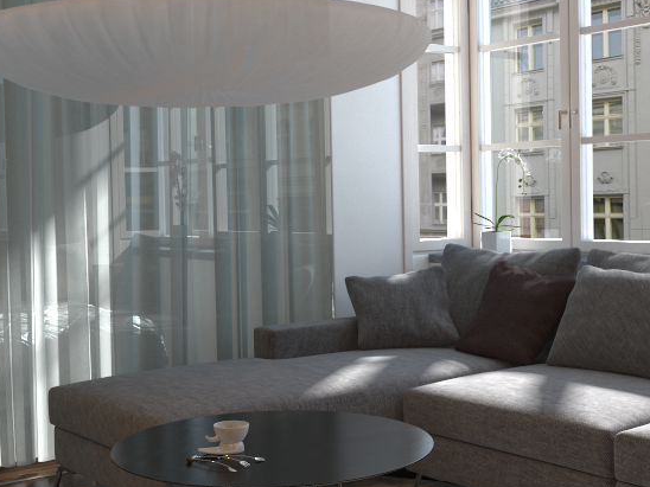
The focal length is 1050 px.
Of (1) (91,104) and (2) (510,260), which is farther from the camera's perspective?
(2) (510,260)

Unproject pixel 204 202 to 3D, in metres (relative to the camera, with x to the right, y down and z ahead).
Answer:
(-0.54, -0.19, 4.72)

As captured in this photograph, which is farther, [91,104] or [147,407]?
[91,104]

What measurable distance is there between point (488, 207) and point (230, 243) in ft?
126

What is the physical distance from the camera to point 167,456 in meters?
2.65

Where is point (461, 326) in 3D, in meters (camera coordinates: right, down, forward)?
(0.62, 0.37, 4.72)

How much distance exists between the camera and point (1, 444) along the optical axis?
4194mm

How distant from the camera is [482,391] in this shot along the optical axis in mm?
3699

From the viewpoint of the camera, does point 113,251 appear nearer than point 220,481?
No

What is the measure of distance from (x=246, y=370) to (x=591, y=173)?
122 feet

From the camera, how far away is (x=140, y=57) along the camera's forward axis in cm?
280

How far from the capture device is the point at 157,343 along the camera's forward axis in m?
4.60

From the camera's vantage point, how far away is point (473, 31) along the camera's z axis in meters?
5.64

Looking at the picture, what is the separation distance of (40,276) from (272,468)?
6.82ft

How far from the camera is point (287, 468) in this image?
2513 mm

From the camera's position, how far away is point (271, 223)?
4.94 m

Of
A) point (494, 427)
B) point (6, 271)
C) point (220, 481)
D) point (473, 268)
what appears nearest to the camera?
point (220, 481)

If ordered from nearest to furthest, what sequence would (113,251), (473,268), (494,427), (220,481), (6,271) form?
(220,481) < (494,427) < (6,271) < (113,251) < (473,268)

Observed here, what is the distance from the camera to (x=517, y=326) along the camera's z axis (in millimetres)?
4294

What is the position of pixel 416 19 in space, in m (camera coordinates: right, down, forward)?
(0.27, -0.65, 3.06)

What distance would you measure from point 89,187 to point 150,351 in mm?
761

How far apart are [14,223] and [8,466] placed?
98 cm

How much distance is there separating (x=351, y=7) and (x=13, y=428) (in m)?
2.37
